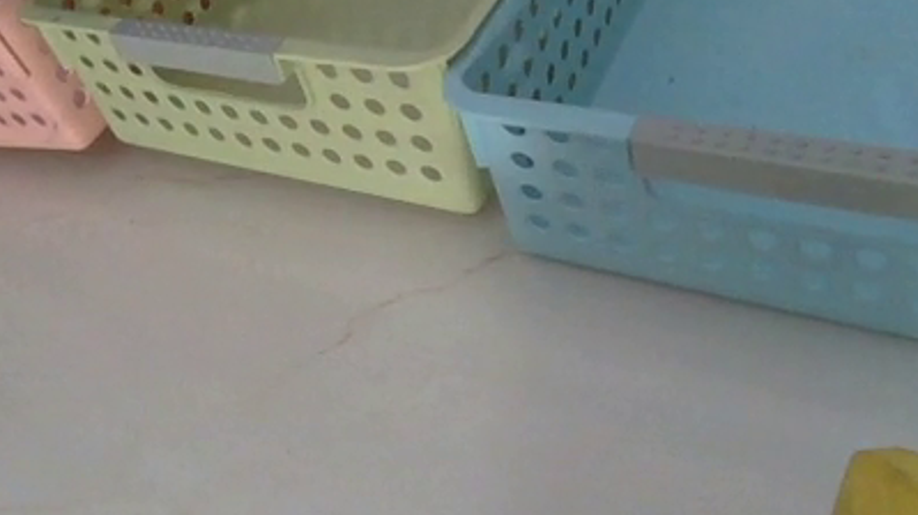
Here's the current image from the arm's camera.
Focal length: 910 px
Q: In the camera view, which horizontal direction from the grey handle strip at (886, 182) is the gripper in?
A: left
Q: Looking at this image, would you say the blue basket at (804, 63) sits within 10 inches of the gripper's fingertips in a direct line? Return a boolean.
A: False
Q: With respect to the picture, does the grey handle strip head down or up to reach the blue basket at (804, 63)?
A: up
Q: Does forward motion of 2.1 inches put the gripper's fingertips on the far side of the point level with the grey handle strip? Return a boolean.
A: False
